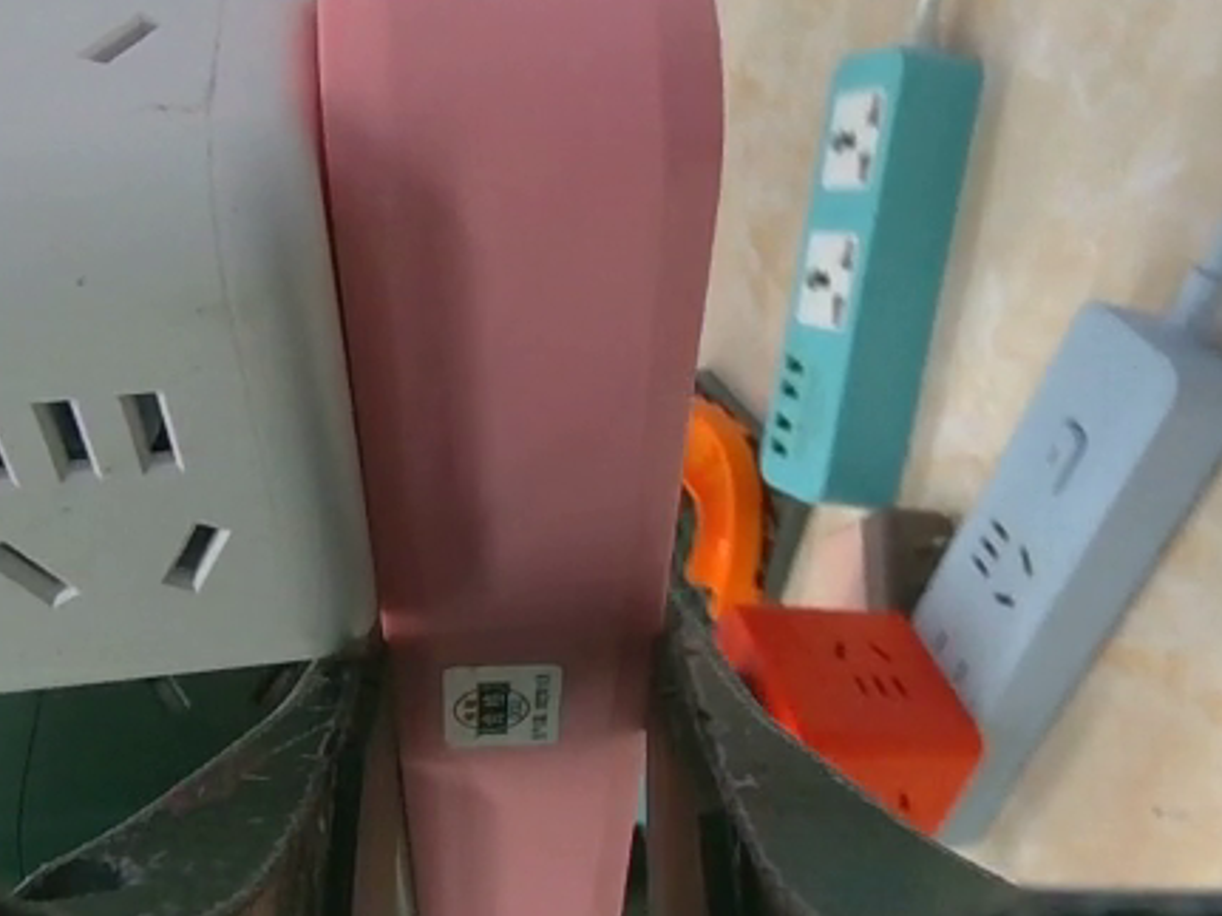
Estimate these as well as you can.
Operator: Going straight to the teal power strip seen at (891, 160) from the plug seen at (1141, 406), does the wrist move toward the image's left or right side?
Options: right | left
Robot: left
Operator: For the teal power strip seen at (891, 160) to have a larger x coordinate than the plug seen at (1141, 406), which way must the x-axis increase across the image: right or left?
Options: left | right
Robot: left
